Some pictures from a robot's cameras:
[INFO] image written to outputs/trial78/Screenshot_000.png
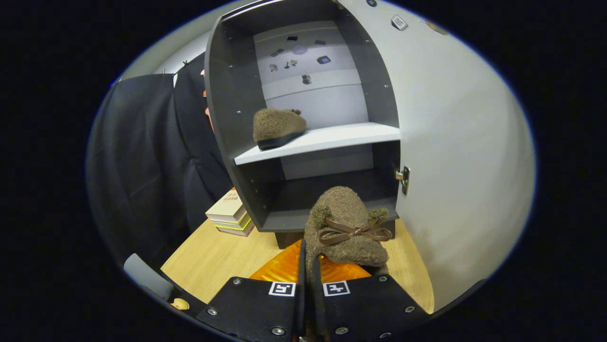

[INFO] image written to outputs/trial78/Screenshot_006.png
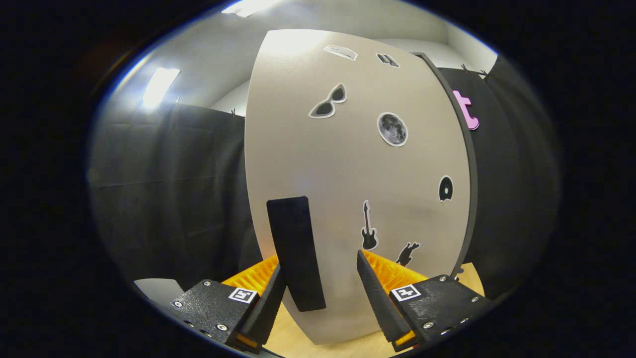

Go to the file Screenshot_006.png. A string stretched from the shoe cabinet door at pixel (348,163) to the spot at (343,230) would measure 0.070 m.
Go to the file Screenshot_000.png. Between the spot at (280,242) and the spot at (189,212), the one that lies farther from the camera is the spot at (189,212).
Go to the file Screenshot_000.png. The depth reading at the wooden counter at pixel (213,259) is 0.375 m.
